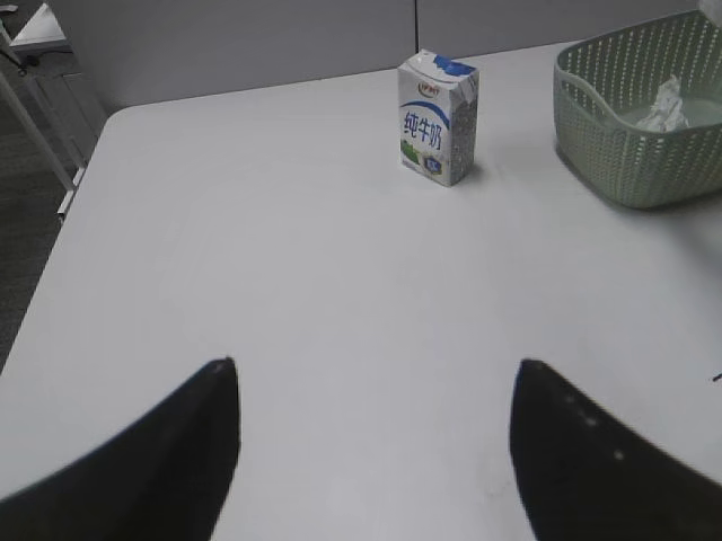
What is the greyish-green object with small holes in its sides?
A plastic basket
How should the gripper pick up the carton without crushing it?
Grip it gently by its two opposite sides and keep it upright.
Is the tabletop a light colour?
Yes, it is white.
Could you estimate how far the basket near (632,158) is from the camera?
41.2 centimetres
